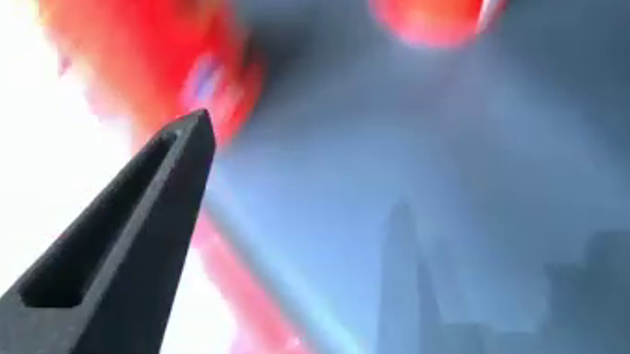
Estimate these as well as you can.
Query: Range to the spot at column 529, row 49? Round it. Reply in plain English.
Result: It's roughly 26 centimetres from the lens.
Query: Is the distance from the camera to the spot at column 343, row 306 greater than the distance to the spot at column 97, row 36?
Result: Yes
Query: what is distance of the spot at column 249, row 271 to the camera
Round it. Reply in plain English.
Result: 24 centimetres, roughly.
